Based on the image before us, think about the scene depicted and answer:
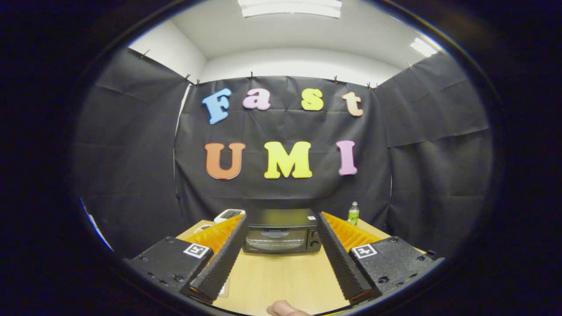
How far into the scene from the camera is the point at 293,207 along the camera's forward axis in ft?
3.11

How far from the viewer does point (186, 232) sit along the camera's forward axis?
0.60 meters

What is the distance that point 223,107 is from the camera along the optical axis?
1.06 m

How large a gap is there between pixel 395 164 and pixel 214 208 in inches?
58.01

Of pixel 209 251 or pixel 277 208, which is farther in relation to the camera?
pixel 277 208

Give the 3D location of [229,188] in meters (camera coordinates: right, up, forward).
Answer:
(-0.384, -0.195, 0.948)

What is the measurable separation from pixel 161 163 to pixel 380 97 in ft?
6.61

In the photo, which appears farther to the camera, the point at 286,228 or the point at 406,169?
the point at 406,169

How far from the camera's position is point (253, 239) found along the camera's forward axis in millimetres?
474

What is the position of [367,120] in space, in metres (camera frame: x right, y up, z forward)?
(0.718, 0.434, 1.039)

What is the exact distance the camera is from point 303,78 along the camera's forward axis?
1118 millimetres

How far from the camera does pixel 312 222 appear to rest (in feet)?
1.69

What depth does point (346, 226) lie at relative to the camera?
0.353 feet

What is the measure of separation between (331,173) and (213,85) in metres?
1.40

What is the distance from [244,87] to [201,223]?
1316 mm

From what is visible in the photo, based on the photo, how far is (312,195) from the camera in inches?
37.85

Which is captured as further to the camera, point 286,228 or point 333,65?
point 333,65

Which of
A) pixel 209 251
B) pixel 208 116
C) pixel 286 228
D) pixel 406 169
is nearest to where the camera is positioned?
pixel 209 251

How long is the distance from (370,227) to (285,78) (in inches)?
59.09

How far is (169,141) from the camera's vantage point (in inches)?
33.58

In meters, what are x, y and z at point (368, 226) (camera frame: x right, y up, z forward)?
(0.515, -0.440, 0.686)

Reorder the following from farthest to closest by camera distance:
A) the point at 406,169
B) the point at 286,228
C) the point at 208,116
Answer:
the point at 208,116 → the point at 406,169 → the point at 286,228

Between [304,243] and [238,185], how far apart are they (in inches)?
25.63
